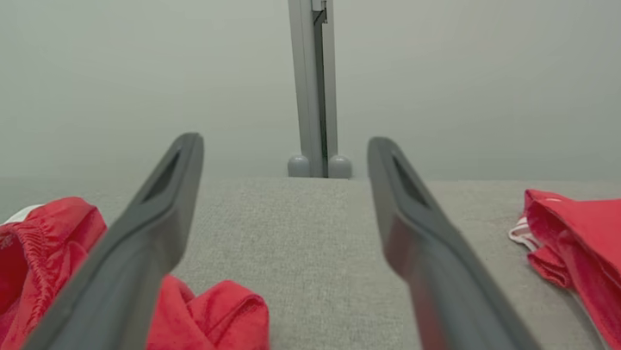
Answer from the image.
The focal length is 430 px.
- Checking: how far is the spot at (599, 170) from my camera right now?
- It's about 66.0cm away.
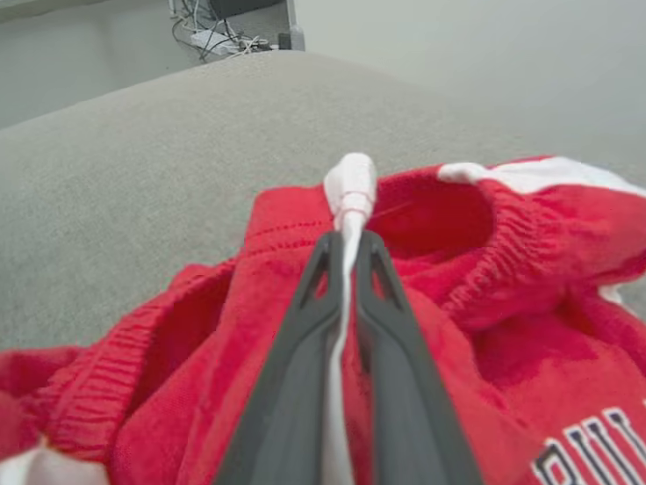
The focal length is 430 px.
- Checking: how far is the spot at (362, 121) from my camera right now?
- It's about 29.2cm away.
